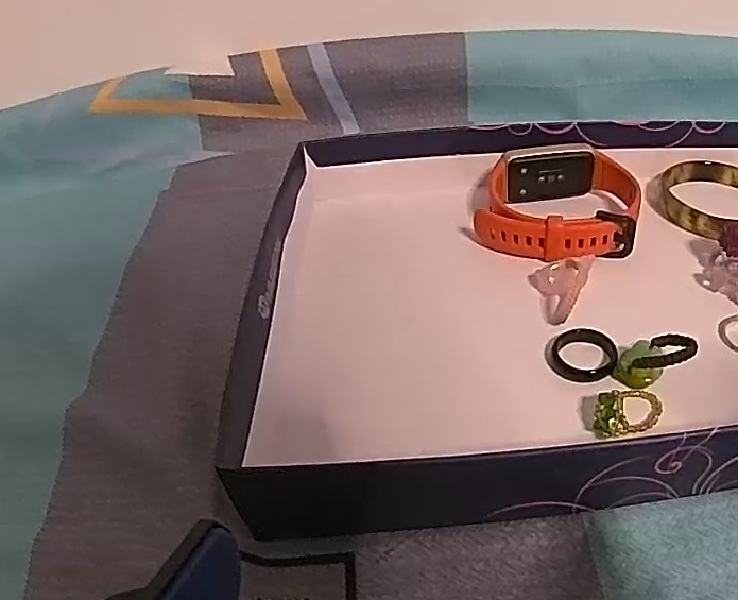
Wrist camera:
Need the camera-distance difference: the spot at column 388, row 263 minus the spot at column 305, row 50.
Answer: -11.4 cm.
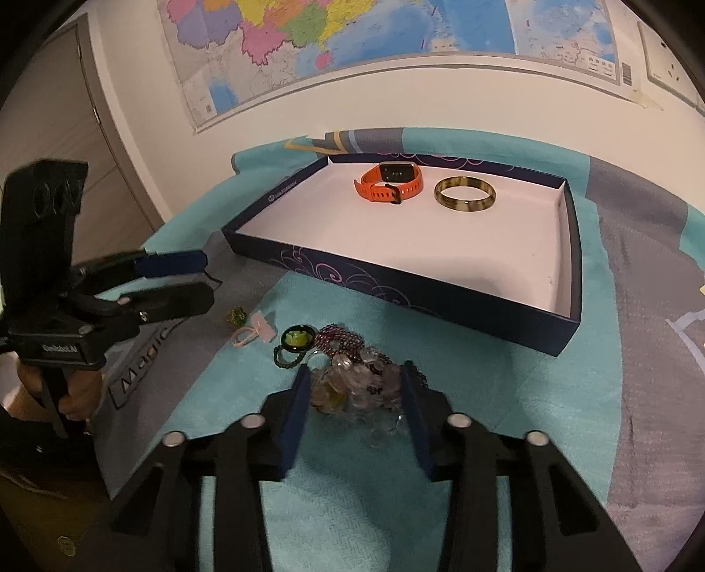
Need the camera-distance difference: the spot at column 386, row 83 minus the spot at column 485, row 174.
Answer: 5.0 cm.
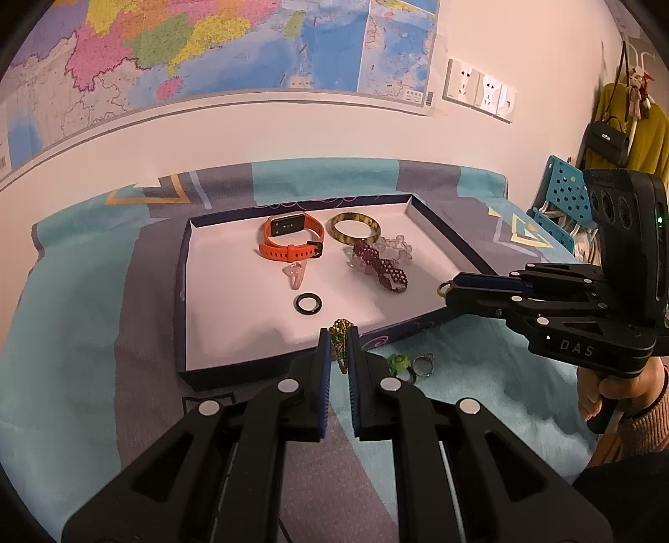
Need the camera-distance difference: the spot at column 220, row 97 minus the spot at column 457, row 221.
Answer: -10.7 cm.
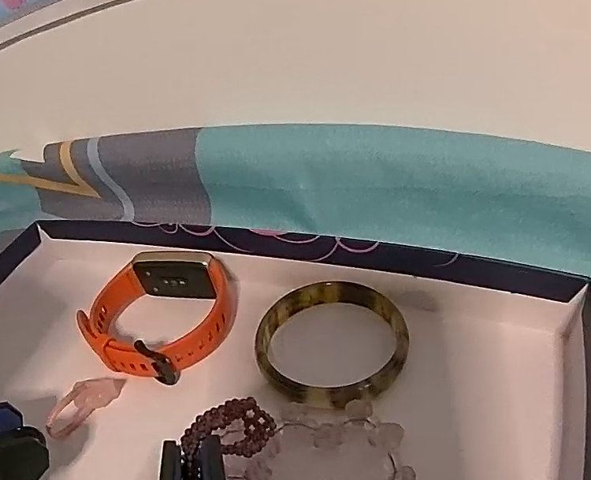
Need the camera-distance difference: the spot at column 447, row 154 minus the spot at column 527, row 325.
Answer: 5.8 cm.
